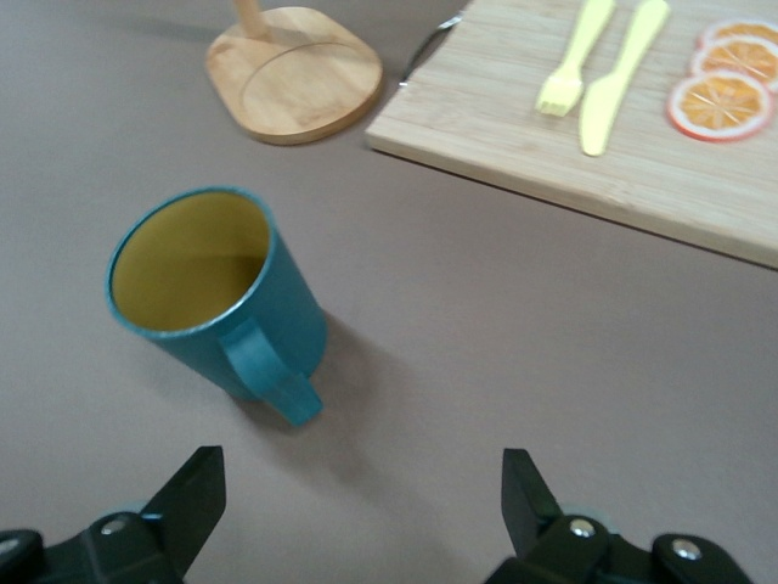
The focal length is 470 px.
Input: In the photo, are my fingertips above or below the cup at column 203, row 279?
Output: below
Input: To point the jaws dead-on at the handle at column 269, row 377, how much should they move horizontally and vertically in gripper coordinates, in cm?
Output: left by 4.2 / up by 2.5
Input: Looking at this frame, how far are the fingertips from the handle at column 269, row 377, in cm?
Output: 6.2
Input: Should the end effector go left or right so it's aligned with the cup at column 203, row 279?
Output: left
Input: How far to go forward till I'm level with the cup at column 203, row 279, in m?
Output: 0.108
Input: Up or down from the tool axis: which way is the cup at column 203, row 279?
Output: up
